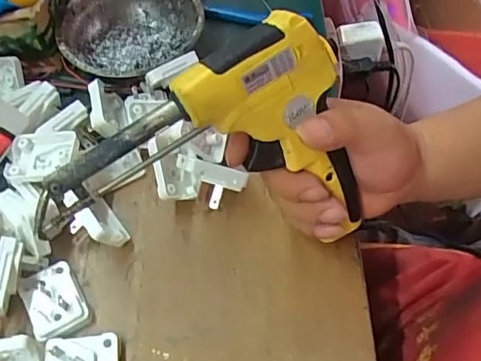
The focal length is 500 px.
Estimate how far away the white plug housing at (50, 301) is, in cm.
33.7
